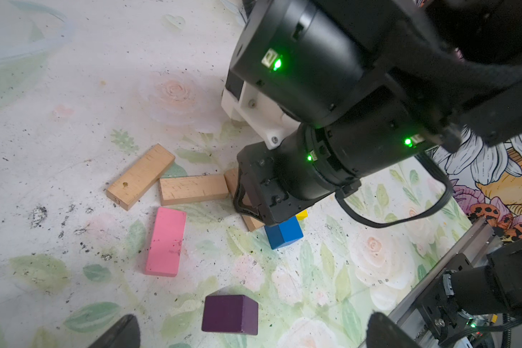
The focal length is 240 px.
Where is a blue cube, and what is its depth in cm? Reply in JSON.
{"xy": [283, 234], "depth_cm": 27.7}
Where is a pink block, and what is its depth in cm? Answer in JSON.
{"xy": [169, 227], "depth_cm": 23.9}
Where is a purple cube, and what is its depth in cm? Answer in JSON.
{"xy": [231, 312], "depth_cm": 22.2}
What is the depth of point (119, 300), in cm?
20.8
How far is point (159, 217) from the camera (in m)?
0.239
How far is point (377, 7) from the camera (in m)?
0.095
